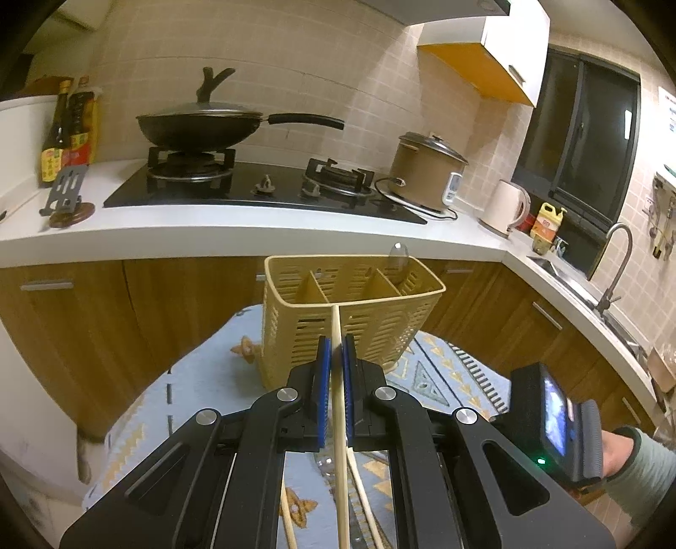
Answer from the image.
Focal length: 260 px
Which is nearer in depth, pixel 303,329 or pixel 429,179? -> Pixel 303,329
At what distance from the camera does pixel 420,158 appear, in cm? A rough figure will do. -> 77 cm
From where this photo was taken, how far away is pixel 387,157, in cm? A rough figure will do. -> 104 cm
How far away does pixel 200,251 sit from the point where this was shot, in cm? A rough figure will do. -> 34 cm
